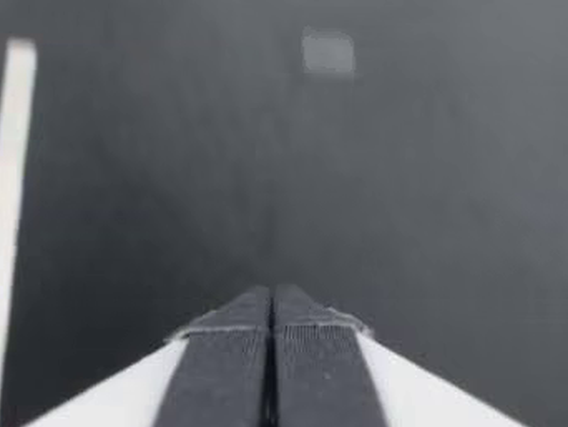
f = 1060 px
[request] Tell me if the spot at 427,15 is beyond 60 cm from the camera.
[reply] Nope
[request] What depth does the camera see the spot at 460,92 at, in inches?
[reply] 14.5 in
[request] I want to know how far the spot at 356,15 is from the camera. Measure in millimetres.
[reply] 382 mm
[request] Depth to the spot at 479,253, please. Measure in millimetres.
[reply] 331 mm
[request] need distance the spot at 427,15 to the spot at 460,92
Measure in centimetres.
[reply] 3.6 cm
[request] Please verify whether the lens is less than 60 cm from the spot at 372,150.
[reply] Yep
